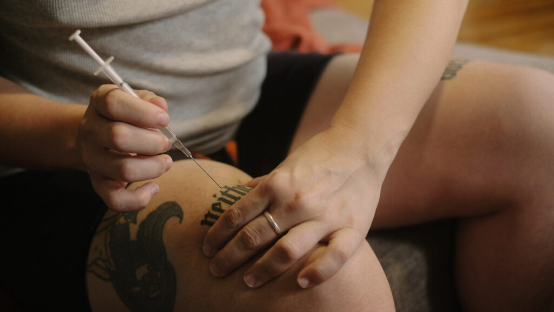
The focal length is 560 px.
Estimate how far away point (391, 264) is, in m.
0.512
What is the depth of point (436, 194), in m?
0.492
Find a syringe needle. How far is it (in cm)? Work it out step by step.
Position in the image: (131, 91)
Edges: (73, 32), (220, 188)
Size in pixels = √((220 - 73)² + (188 - 32)²) = 214 px
Physical size ≈ 15.0 cm
Depth = focal length · physical size / size in pixels = 560 · 15.0 / 214 = 39.3 cm
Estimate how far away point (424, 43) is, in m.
0.461
